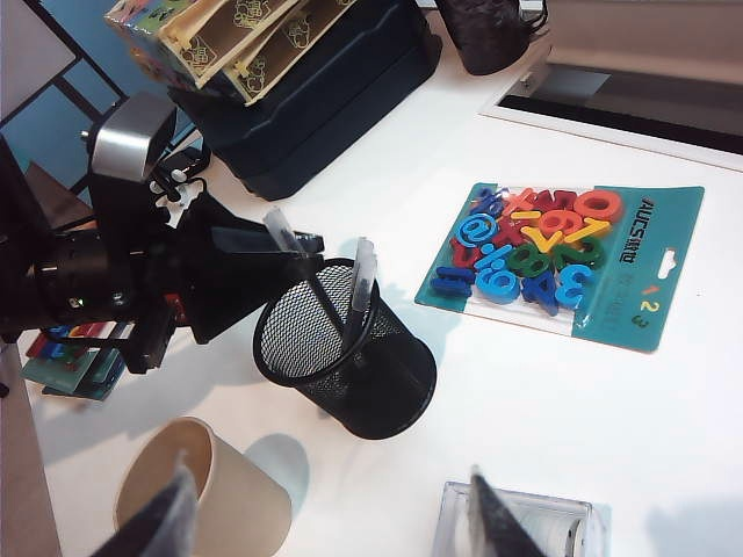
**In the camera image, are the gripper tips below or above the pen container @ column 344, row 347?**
The gripper tips appear below the pen container @ column 344, row 347 in the camera image.

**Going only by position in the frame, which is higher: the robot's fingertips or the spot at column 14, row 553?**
The robot's fingertips are higher in the frame.

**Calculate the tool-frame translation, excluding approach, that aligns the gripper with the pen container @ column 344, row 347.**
Shift 1.6 cm to the left and 12.4 cm down.

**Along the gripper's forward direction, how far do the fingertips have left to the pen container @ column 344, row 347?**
Close to 19.0 cm.

